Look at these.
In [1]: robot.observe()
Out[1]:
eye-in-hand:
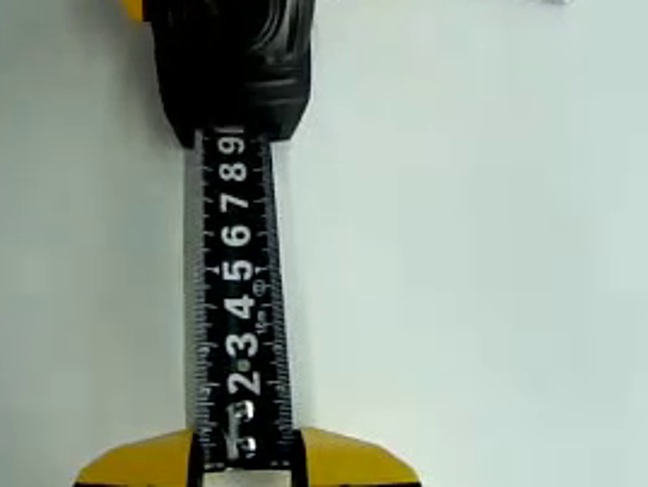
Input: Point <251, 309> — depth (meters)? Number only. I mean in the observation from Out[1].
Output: 0.129
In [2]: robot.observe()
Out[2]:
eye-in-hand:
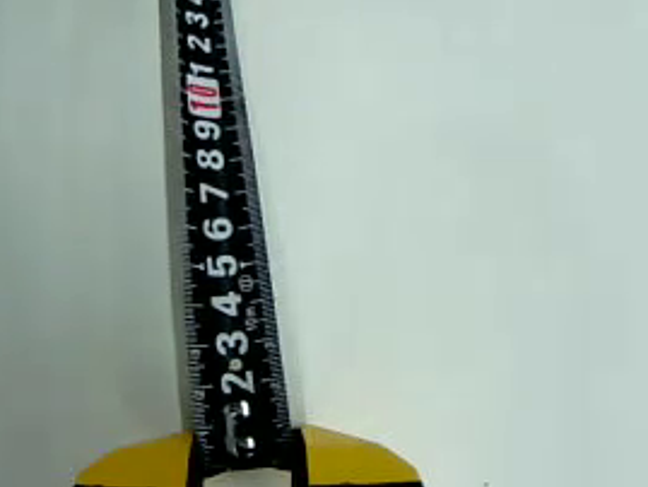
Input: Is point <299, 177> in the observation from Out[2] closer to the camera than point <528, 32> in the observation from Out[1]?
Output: Yep.
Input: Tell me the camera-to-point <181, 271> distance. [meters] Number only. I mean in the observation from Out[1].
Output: 0.141
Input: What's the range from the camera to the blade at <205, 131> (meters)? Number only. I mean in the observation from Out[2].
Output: 0.139
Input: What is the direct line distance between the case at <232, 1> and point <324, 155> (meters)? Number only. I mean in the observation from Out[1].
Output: 0.061
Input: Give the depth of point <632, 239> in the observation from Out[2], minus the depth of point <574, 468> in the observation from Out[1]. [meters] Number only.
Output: 0.026
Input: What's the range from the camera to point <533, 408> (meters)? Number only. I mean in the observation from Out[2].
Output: 0.141
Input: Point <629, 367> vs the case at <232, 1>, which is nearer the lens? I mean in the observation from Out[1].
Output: case at <232, 1>
